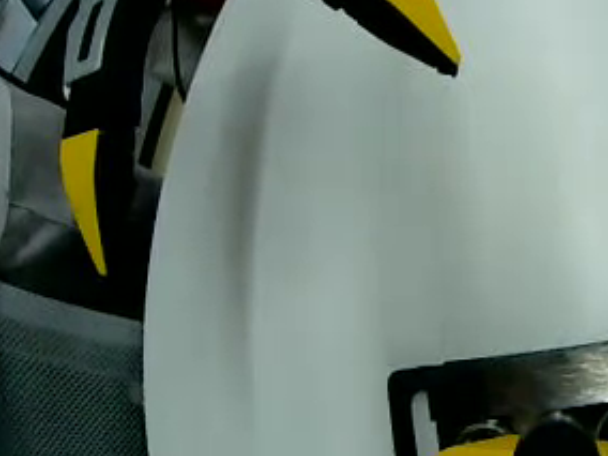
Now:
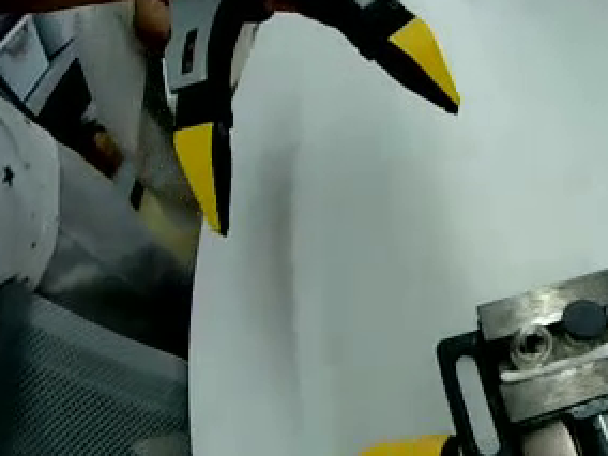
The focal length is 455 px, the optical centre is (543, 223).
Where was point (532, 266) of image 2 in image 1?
[536, 293]
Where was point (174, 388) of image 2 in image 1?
[136, 365]
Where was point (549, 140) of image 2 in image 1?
[592, 101]
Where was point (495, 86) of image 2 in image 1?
[532, 12]
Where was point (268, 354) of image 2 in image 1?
[220, 350]
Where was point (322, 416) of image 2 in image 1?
[270, 437]
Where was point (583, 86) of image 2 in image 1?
out of view
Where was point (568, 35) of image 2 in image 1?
out of view
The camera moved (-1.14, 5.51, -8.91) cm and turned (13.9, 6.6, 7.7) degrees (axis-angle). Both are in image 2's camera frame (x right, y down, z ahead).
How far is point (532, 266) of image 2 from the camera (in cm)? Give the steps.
In image 1: (536, 293)
Lens distortion: small
Corrected for the turn = (536, 293) rotated by (-13.9, -6.6, -7.7) degrees = (499, 418)
Shift in y = 418 − 266 = 152 px
Pixels from centre = 418 − 223 = 195 px
Depth = (focal length × move down − pixels from centre × move ahead) ÷ shift = (455 × 5.51 − 195 × (-8.91)) ÷ 152 = (2507.05 − (-1737.45)) ÷ 152 = 4244.5 ÷ 152 = 27.9 cm
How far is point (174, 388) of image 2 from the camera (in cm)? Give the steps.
In image 1: (136, 365)
Lens distortion: too large to triangulate
Depth ≈ 22.2 cm
